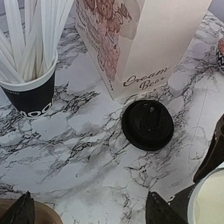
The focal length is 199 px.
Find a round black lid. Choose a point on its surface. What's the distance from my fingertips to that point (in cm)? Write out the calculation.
Where the fingertips would meet: pixel (90, 203), depth: about 9.3 cm
Round black lid: pixel (147, 125), depth: about 29.7 cm
Ahead = object depth - fingertip depth = 29.7 - 9.3 = 20.4 cm
Right of the fingertips: about 9.1 cm
Down from the fingertips: about -1.5 cm
Total distance = sqrt(ahead^2 + right^2 + down^2) = sqrt(20.4^2 + 9.1^2 + (-1.5)^2) = 22.4 cm
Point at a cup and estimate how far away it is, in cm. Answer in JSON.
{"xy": [216, 203], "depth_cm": 15.8}
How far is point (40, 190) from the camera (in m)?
0.249
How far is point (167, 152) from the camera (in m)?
0.292
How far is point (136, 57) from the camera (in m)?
0.250
